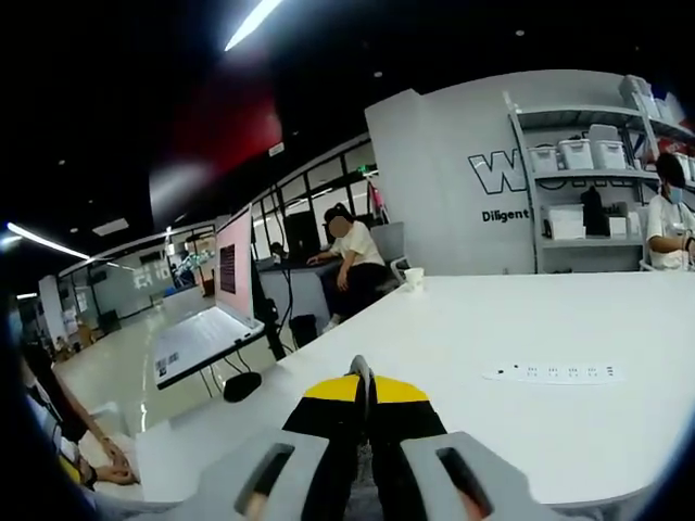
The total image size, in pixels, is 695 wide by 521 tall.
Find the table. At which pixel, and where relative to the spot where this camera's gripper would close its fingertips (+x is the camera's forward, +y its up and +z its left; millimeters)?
(489,325), offset (355, -74, -299)

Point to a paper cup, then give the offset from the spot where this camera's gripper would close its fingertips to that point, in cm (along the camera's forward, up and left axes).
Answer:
(415, 278), offset (69.0, 3.1, -18.7)

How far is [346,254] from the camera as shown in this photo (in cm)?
200.6

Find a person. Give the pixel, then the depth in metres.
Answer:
[349,255], 1.989 metres

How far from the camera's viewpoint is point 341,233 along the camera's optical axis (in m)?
2.094

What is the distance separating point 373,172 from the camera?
334.1 centimetres

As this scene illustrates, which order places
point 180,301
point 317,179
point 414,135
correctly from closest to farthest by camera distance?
point 414,135, point 180,301, point 317,179

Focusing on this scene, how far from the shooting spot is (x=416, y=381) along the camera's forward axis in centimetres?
36.3

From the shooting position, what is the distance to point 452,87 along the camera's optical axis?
6.027 ft

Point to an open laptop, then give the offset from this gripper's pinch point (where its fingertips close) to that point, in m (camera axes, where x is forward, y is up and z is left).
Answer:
(201,337), offset (0.279, -0.091, 0.366)

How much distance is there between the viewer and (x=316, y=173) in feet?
13.349

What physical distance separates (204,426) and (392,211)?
2.644 m

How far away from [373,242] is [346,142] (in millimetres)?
2322

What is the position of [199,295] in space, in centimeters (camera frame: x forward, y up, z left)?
(292.8, -37.7, 251.8)

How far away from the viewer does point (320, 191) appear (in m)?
4.129

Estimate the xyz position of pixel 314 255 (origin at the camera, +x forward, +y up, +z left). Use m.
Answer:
(2.463, 0.174, 0.503)

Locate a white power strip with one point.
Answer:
[554, 372]

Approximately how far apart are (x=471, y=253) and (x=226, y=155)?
98.31 inches

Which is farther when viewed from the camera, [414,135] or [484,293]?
[414,135]

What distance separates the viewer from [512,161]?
179.7 centimetres

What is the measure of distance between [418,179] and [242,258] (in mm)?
2372

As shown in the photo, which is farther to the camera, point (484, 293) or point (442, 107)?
point (442, 107)
